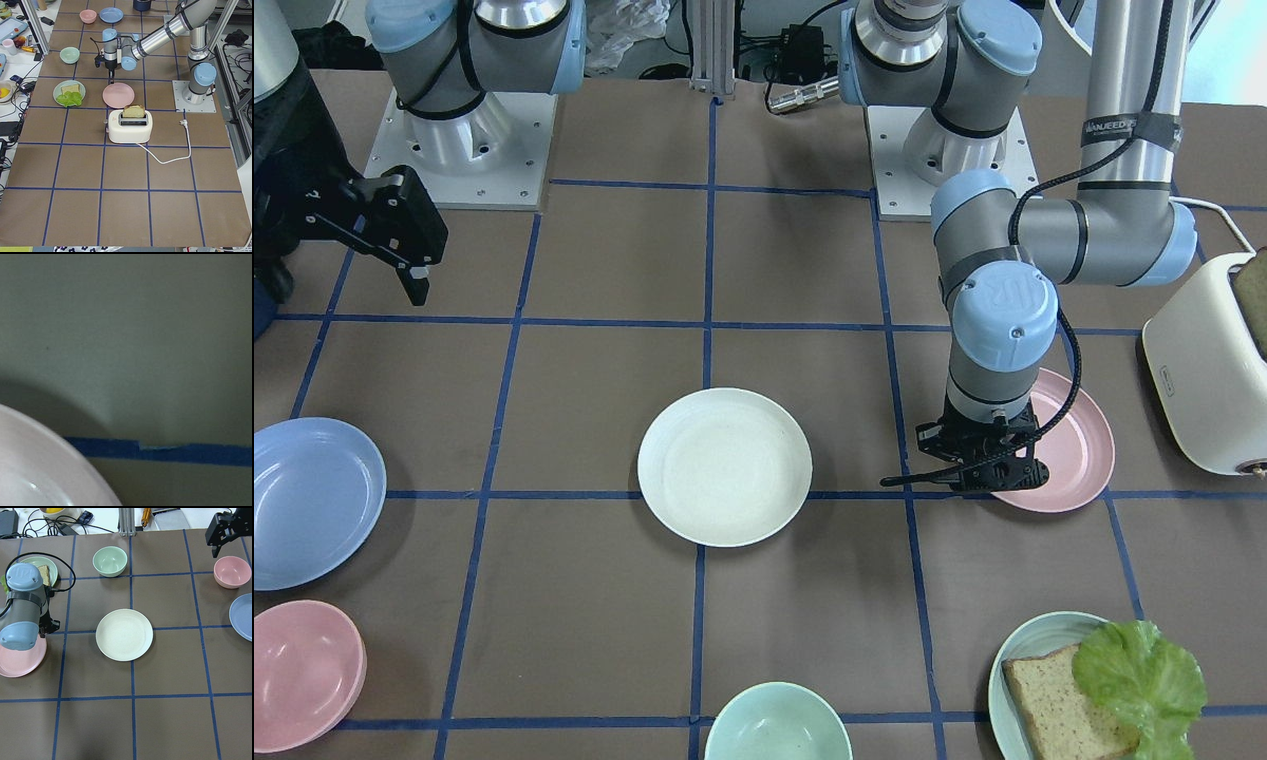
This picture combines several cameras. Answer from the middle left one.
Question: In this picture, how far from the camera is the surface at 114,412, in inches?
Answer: 7.3 inches.

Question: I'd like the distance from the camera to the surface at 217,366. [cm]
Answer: 17.6 centimetres.

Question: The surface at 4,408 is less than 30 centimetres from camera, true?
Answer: Yes.

